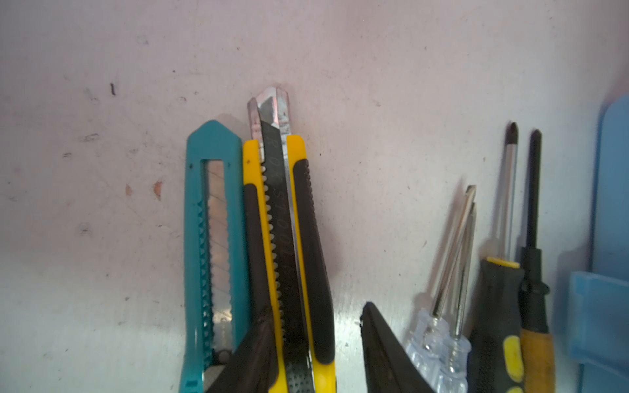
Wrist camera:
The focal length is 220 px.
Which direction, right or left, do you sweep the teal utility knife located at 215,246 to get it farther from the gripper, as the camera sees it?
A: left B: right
A: left
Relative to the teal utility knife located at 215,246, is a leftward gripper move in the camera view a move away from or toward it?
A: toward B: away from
A: toward
